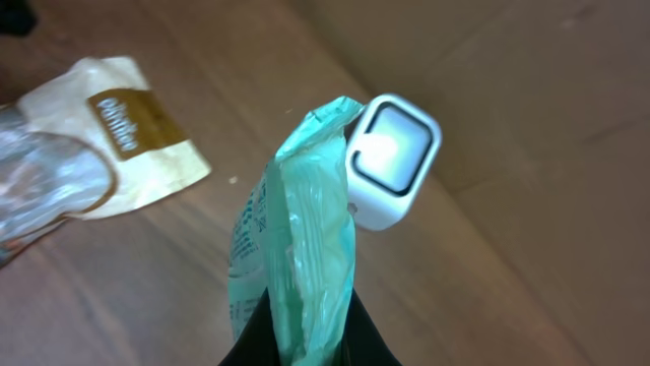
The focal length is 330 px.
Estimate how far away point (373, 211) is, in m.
0.344
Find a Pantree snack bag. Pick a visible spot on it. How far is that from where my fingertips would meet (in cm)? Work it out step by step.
Where the fingertips would meet: pixel (321, 302), depth ≈ 9.5 cm
Pantree snack bag: pixel (100, 157), depth ≈ 28.5 cm
Forward = object depth - fingertip depth = 28.5 - 9.5 = 19.0 cm
Right of the fingertips ≈ -19.4 cm
Down from the fingertips ≈ -5.6 cm
Straight-line distance = √(forward² + right² + down²) = √(19.0² + (-19.4)² + (-5.6)²) = 27.7 cm
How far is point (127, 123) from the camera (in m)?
0.301
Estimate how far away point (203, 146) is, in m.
0.344
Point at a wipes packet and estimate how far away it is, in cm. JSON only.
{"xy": [291, 249], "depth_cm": 7.0}
